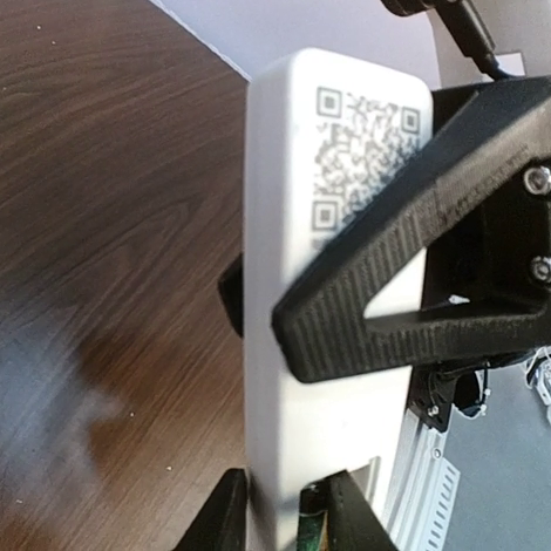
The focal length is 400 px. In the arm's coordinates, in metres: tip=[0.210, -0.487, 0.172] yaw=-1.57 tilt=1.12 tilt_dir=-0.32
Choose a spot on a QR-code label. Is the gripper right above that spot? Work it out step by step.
QR-code label: pixel (369, 135)
Going straight down, the gripper lands at: (286, 486)
Offset right in the picture ~ -0.024 m (measured in the arm's xy plane; from this camera angle, the point appears right of the landing spot)
Offset up in the picture ~ 0.050 m
Picture right, in the arm's axes = (cos(yaw), sin(yaw)) = (cos(-1.57), sin(-1.57)) = (0.001, -1.000)
Picture up, in the arm's axes = (-sin(yaw), cos(yaw)) = (1.000, 0.001)
Move = offset right * picture right + offset up * picture up = -0.024 * (0.001, -1.000) + 0.050 * (1.000, 0.001) = (0.050, 0.024) m
Goal = tip + move = (0.210, -0.487) + (0.050, 0.024) = (0.260, -0.463) m
Distance to move = sqrt(0.050**2 + 0.024**2) = 0.055 m
Lined up (within 0.02 m)? 0.055 >= 0.02, so no
